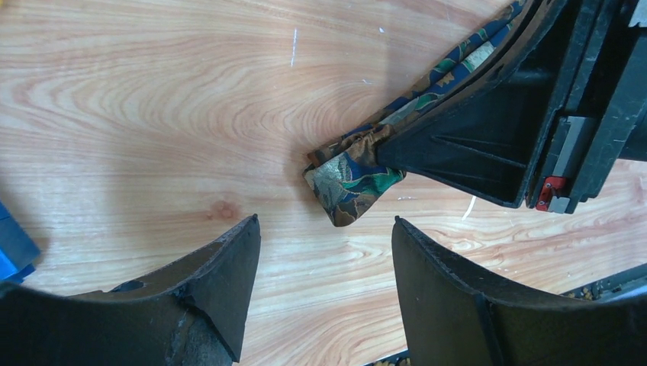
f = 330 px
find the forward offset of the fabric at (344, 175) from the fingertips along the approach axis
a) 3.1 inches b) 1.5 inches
b
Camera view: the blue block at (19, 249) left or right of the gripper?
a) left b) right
a
